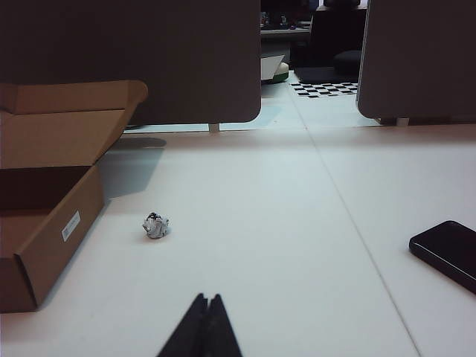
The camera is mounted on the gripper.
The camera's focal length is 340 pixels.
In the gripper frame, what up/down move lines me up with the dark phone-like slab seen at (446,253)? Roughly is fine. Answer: 16 centimeters down.
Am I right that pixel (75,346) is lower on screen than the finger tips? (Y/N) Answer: Y.
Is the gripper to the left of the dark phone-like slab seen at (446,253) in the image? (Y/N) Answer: Y.
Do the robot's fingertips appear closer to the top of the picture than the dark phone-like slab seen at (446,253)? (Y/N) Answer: N.
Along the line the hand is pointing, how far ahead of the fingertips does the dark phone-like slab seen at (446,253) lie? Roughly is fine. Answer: 19 centimeters.
